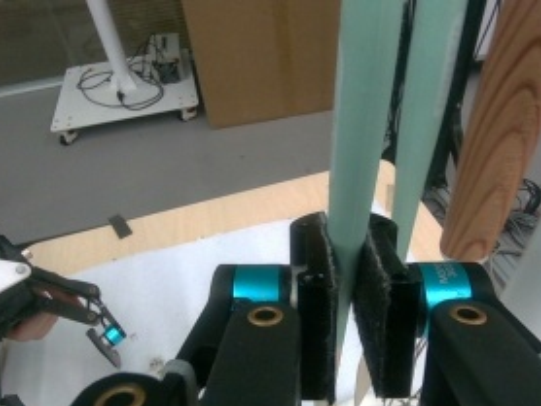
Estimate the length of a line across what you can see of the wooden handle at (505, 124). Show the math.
Physical size ≈ 2.0 cm
Edges: (471, 114), (537, 135)
Size in the image = √((537 − 471)² + (135 − 114)²) = 69 px
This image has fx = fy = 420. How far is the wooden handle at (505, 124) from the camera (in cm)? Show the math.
Distance = focal length × physical size ÷ size in the image = 420 × 2.0 ÷ 69 = 12.2 cm
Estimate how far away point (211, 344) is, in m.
0.07
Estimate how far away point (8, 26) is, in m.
2.12
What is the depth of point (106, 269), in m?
0.57
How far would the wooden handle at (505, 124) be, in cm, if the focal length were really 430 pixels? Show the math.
Distance = focal length × physical size ÷ size in the image = 430 × 2.0 ÷ 69 = 12.5 cm
